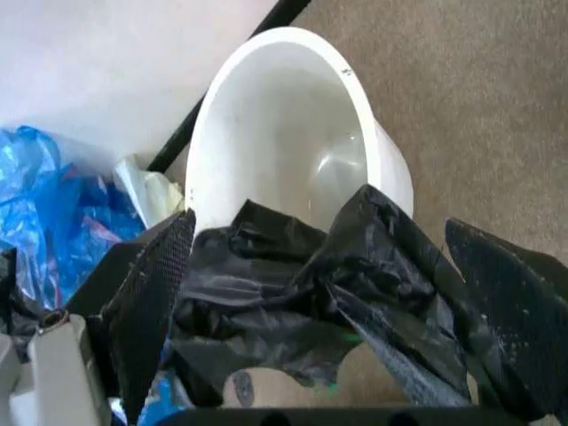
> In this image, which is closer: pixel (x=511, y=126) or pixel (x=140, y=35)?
pixel (x=511, y=126)
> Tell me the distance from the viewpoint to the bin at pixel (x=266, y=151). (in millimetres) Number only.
454
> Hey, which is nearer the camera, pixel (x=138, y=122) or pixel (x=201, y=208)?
pixel (x=201, y=208)
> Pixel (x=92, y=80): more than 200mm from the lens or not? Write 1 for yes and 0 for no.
1
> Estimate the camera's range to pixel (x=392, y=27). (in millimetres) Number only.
492
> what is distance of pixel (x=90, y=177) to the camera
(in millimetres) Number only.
749
